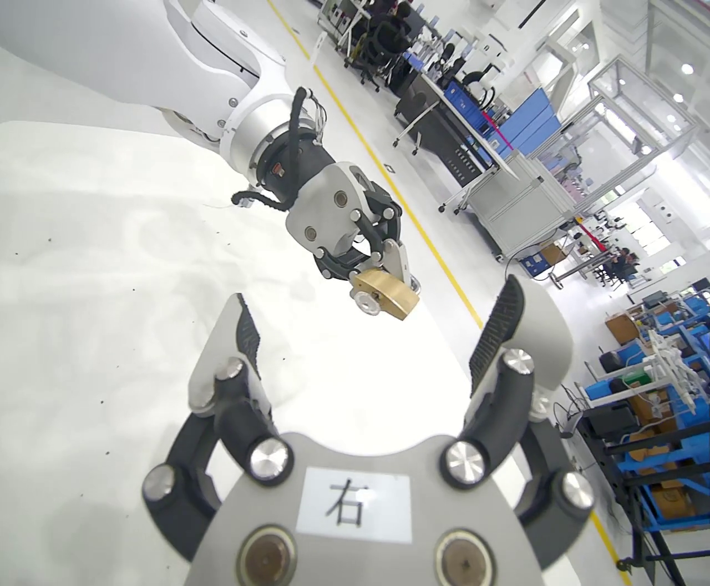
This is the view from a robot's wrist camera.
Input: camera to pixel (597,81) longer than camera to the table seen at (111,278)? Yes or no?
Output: yes
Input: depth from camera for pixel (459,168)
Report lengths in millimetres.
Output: I'd say 3173 mm.
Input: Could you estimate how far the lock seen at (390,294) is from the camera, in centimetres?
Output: 19.3 cm or so.
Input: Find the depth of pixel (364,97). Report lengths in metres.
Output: About 3.780 m.
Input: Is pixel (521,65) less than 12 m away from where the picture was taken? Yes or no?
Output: yes
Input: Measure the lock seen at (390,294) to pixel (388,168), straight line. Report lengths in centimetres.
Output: Looks like 291.5 cm.
